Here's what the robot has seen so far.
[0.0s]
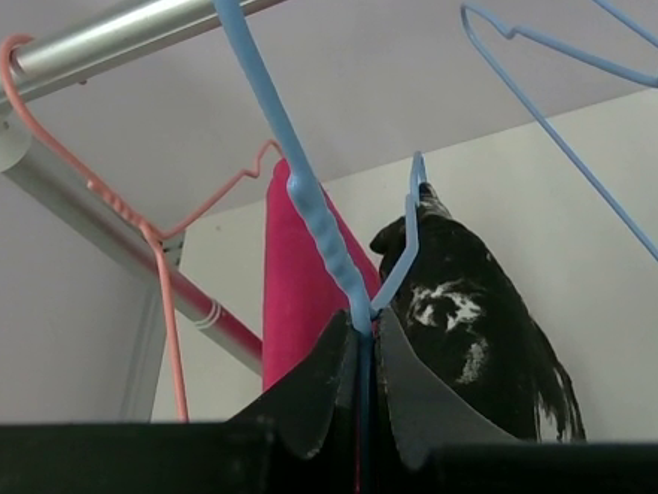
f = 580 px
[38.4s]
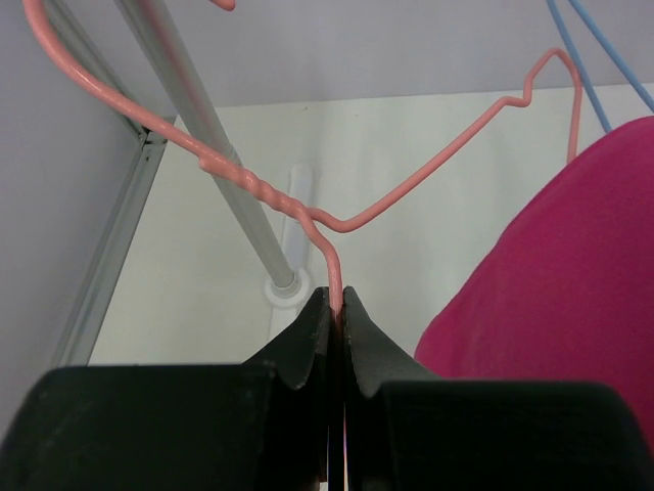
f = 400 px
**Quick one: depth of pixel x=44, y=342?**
53.3 cm

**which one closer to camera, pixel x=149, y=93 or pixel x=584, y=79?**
pixel x=584, y=79

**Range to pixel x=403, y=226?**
51.7 cm

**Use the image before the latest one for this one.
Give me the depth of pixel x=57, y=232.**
77.0 cm

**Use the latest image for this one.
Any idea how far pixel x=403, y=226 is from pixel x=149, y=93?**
48.5 cm

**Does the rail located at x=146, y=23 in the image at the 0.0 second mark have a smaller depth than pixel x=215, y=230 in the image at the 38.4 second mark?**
yes

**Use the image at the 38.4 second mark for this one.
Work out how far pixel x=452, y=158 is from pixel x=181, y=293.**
41.0 cm

